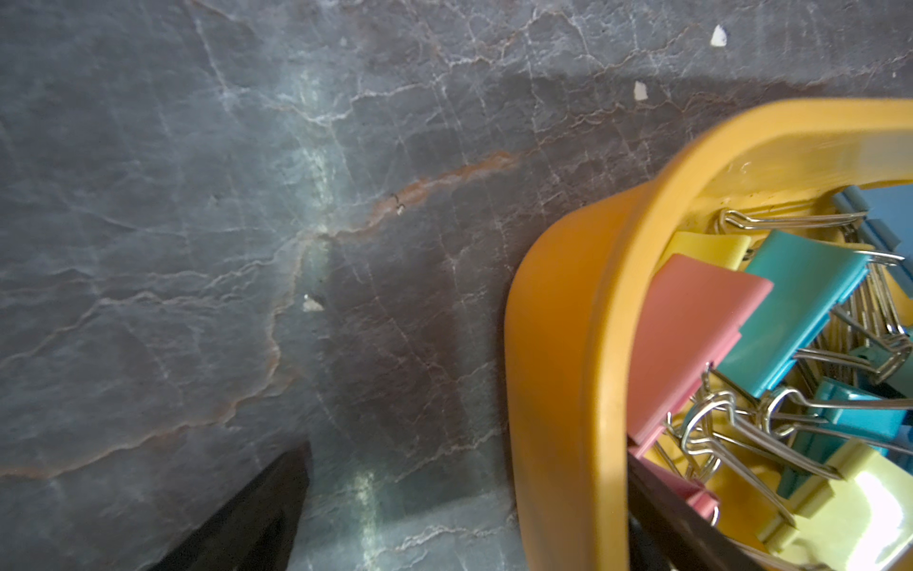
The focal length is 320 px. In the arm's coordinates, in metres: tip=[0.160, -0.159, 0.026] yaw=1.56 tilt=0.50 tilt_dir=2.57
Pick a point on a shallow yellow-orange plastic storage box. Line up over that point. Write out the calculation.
Shallow yellow-orange plastic storage box: pixel (607, 346)
Where the gripper would land: (437, 429)
Gap right in the picture: about 0.013 m
Gap up in the picture: about 0.042 m
Picture right, in the arm's axes = (cos(yaw), sin(yaw)) = (cos(1.56), sin(1.56)) = (0.011, 1.000)
Picture up, in the arm's axes = (-sin(yaw), cos(yaw)) = (-1.000, 0.011)
Move = gap right * picture right + gap up * picture up = 0.013 * (0.011, 1.000) + 0.042 * (-1.000, 0.011) = (-0.042, 0.013) m
New position = tip + move = (0.160, -0.159) + (-0.042, 0.013) = (0.118, -0.146) m
Distance to move = sqrt((-0.042)^2 + 0.013^2) = 0.044 m
Already lined up (within 0.02 m)? 0.044 >= 0.02, so no
